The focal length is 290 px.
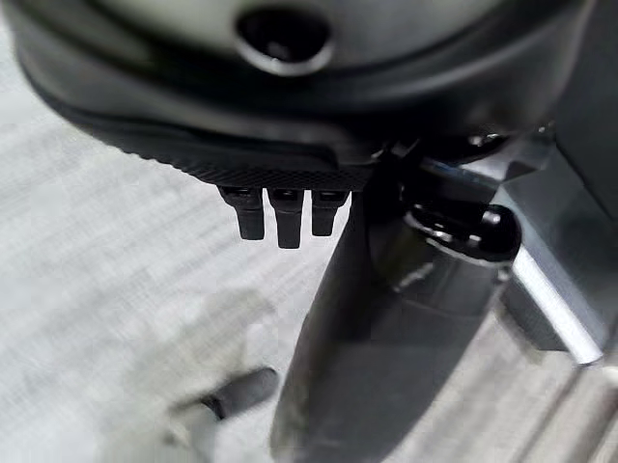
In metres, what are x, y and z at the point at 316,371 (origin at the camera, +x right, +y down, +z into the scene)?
(-0.002, 0.035, 0.079)

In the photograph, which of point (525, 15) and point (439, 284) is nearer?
point (525, 15)

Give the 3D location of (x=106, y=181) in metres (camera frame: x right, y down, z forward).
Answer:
(-0.399, -0.113, 0.543)

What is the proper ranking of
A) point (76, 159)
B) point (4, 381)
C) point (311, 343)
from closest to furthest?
point (311, 343) → point (4, 381) → point (76, 159)

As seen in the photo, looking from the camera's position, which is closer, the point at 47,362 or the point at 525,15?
the point at 525,15

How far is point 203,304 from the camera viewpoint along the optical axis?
0.551 meters

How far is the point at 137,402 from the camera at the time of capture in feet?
1.631

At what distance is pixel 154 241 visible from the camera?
1.792 ft

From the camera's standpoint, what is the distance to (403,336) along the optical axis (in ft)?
0.217

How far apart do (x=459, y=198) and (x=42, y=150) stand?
28.29 inches

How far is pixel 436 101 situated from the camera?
47mm

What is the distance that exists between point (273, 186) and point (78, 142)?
65.4 centimetres

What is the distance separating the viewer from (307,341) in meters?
0.084

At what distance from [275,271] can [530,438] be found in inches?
29.03

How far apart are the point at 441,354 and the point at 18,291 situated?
670 millimetres

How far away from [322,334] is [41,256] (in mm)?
634

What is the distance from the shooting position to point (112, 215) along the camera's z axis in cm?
53.5

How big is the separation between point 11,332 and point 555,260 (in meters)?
0.995

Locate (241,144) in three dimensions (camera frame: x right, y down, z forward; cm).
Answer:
(-1.6, -2.0, 5.9)

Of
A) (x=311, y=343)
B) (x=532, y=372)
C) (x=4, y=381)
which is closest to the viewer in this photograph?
(x=311, y=343)

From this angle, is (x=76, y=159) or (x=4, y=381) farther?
(x=76, y=159)

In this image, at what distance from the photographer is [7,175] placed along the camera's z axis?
501mm

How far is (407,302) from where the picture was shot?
6.3 centimetres
